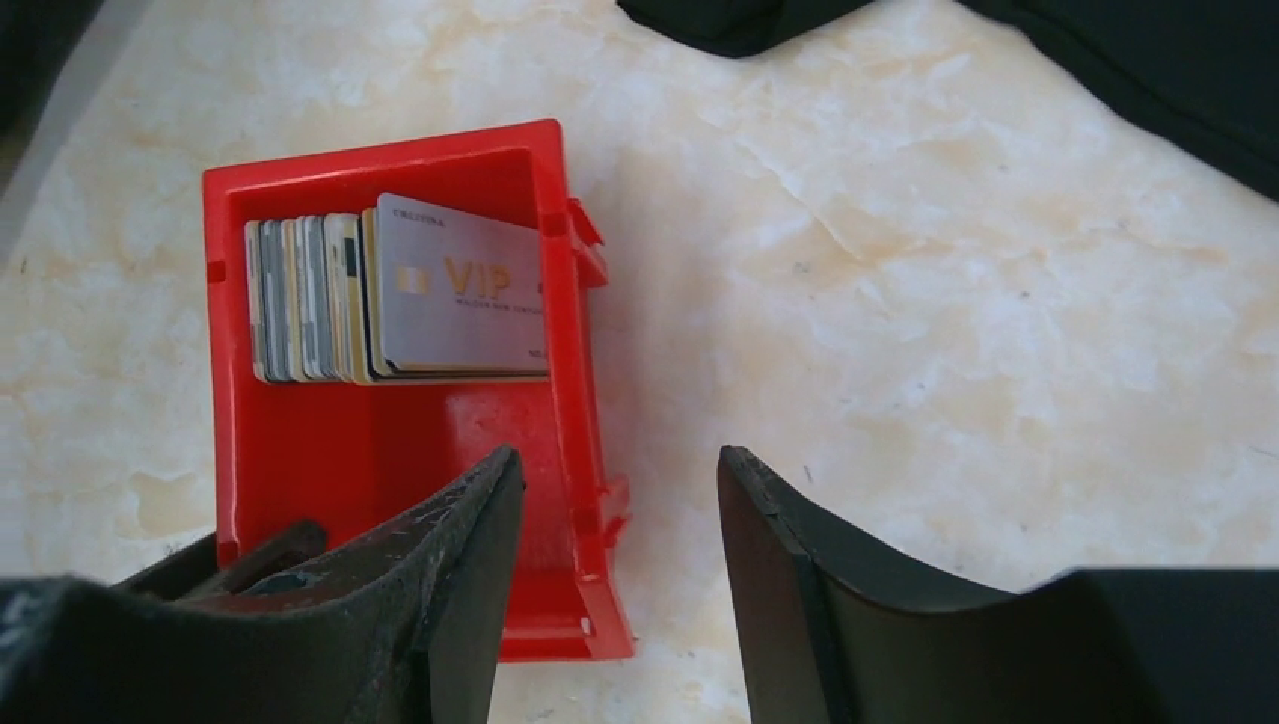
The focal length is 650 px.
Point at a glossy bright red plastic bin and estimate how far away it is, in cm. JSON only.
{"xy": [335, 451], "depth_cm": 24.3}
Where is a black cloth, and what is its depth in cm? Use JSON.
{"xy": [1174, 59], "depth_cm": 25.0}
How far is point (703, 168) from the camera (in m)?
0.27
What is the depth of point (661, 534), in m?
0.26
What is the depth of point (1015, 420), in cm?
25.3
